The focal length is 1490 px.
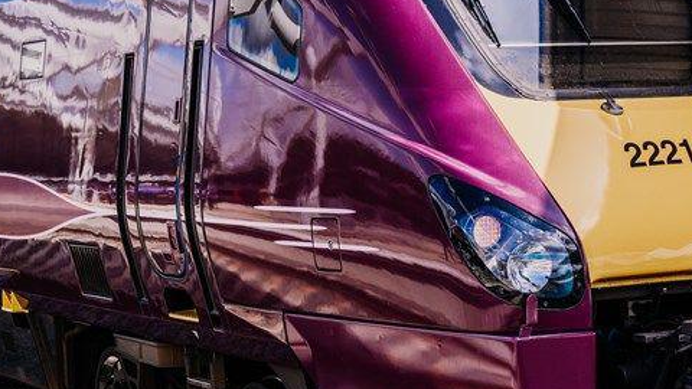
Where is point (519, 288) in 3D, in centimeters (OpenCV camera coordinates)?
(58, 32, 509)

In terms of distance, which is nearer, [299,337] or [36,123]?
[299,337]

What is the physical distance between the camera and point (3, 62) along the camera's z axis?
27.9 feet

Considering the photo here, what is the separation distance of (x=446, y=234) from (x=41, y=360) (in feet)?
13.0

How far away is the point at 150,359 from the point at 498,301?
264cm

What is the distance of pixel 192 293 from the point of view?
6.63m

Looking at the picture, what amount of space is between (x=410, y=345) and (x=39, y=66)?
345cm

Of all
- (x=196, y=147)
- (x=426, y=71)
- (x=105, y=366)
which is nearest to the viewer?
(x=426, y=71)

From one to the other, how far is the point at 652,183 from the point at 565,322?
0.69 meters

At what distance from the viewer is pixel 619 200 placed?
5.39 meters

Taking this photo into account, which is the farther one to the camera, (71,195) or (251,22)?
(71,195)

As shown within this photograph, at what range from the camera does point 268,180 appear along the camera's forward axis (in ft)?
19.8

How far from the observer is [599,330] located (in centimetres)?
555

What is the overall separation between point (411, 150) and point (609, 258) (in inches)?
30.9

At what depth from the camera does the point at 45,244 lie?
313 inches

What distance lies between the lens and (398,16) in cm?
559

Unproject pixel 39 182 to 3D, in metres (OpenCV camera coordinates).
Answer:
(-1.64, -0.07, 7.93)

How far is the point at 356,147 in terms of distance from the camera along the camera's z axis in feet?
18.3

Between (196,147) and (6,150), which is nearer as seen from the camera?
(196,147)

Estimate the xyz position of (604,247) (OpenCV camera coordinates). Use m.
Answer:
(0.90, 0.18, 5.29)

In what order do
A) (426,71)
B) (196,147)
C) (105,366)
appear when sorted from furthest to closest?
(105,366) → (196,147) → (426,71)

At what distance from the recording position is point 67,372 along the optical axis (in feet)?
27.4

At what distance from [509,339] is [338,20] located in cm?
144
